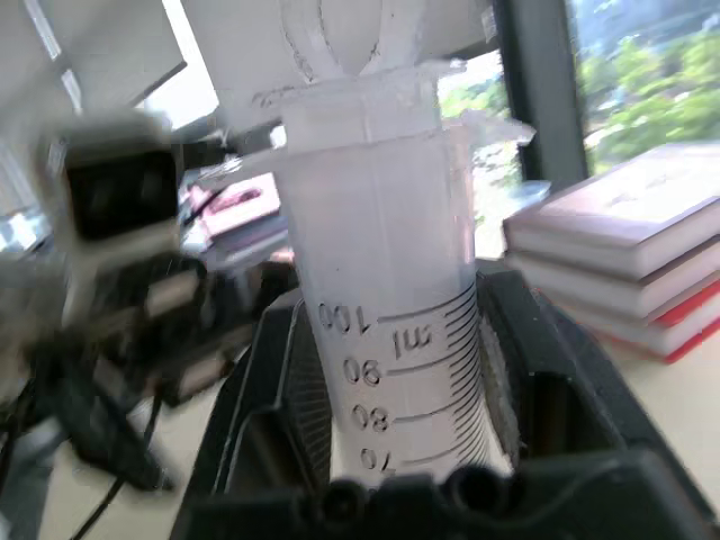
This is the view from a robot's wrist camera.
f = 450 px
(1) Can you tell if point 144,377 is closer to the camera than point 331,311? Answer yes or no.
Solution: no
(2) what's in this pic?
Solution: A black gripper holds a big translucent plastic syringe with ml markings, with a stack of books by a window on the right and blurry robotic equipment on the left.
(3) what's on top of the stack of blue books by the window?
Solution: The stacked books aren't blue; they have pale covers and pages, with red on the bottom one.
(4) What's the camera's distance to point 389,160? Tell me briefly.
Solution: The camera is separated from point 389,160 by 68 mm.
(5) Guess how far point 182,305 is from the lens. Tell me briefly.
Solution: The depth of point 182,305 is 165 mm.
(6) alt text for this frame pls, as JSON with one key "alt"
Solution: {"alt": "Large translucent syringe held between black gripper jaws, with books by a window and a blurry robot arm behind"}
